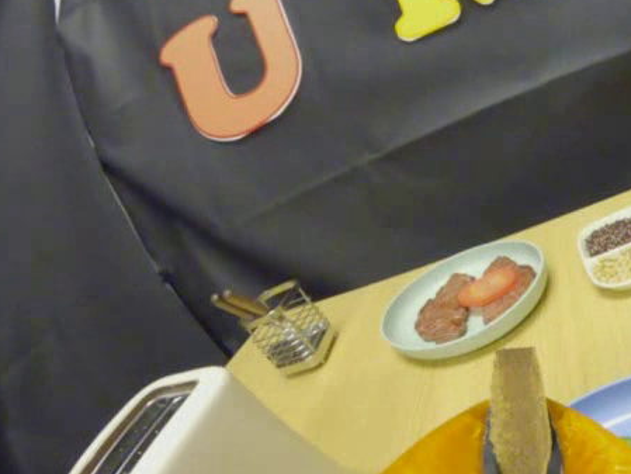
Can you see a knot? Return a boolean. false
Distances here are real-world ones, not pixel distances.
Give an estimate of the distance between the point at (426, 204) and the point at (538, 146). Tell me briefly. Roughly 8.9 in in a straight line.
